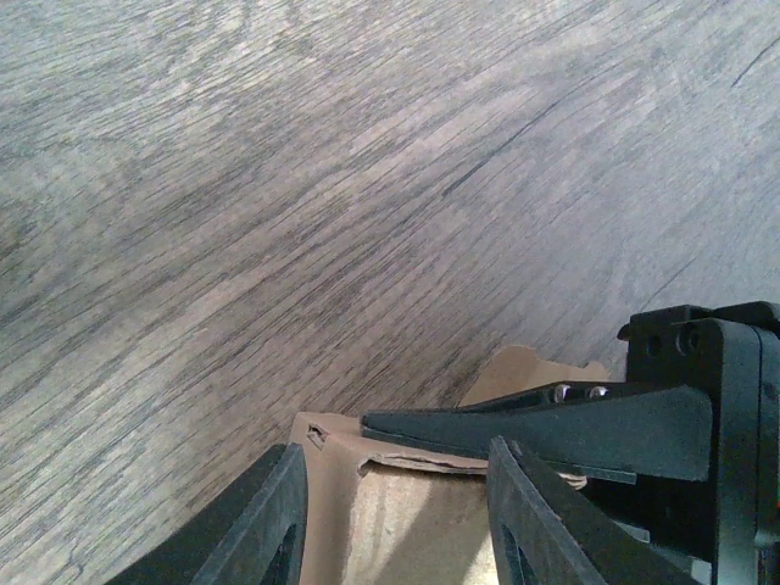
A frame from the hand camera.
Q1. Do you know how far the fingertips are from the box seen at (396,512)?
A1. Around 0.012 m to the box seen at (396,512).

